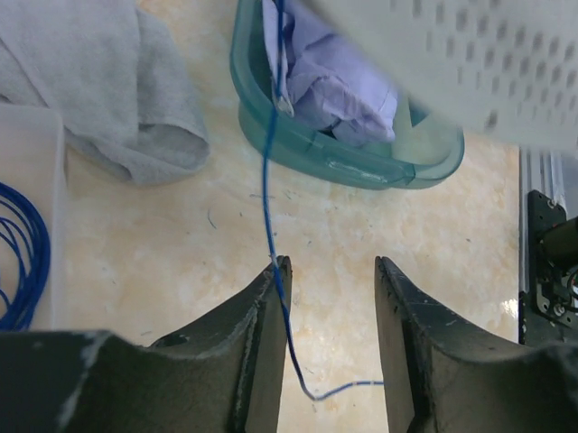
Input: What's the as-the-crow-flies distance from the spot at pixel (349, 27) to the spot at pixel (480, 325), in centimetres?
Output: 42.4
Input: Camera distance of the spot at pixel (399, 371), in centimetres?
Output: 9.0
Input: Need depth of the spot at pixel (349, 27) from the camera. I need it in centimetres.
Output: 6.4
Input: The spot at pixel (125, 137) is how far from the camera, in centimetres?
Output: 32.5
